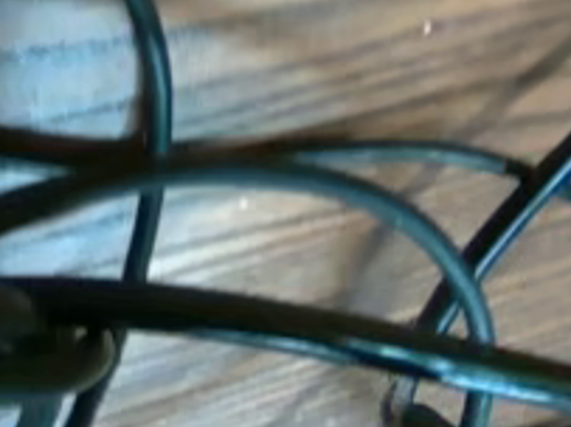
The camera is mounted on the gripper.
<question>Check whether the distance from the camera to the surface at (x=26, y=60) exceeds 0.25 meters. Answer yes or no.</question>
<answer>no</answer>
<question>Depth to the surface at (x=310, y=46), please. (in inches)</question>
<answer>5.1 inches</answer>
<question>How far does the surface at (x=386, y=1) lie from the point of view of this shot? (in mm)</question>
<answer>129 millimeters</answer>
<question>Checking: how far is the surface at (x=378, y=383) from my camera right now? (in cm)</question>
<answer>20.2 centimeters</answer>
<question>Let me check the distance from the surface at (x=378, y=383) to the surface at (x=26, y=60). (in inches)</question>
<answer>4.6 inches</answer>
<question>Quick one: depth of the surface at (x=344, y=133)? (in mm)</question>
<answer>144 millimeters</answer>
